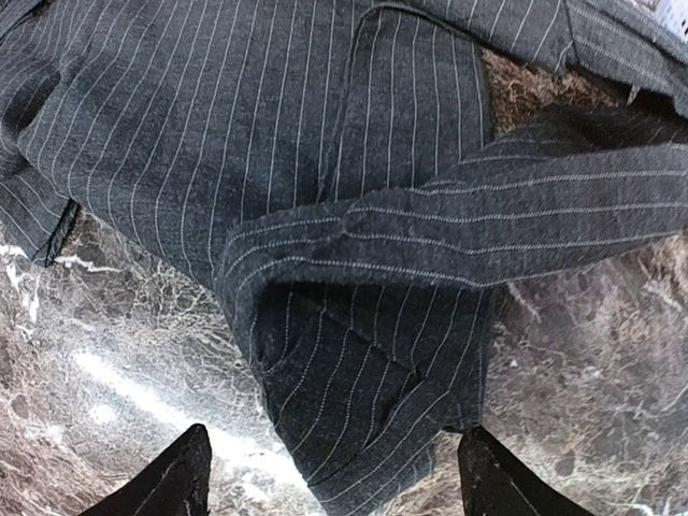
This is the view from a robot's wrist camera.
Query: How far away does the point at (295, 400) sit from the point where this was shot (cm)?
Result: Roughly 13.7 centimeters
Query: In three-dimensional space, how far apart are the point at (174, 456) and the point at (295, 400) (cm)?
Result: Roughly 6.9 centimeters
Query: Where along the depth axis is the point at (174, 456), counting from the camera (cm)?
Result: Roughly 7.2 centimeters
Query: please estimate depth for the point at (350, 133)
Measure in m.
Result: Roughly 0.177 meters
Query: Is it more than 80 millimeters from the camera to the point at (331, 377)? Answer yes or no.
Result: Yes
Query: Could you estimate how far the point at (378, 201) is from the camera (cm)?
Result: Roughly 12.1 centimeters
